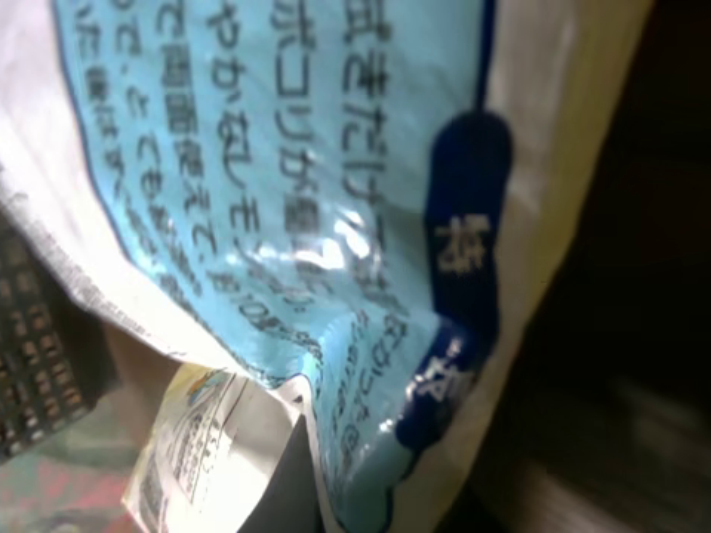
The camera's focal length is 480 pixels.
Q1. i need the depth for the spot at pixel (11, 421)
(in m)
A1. roughly 0.502 metres

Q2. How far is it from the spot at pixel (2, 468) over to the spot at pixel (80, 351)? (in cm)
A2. roughly 53.0 centimetres

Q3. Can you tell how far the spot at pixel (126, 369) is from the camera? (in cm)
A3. roughly 48.7 centimetres

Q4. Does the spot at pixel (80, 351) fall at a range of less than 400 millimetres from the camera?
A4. no

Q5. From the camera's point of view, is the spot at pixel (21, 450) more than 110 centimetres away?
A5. no

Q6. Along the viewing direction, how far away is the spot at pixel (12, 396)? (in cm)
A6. roughly 49.7 centimetres

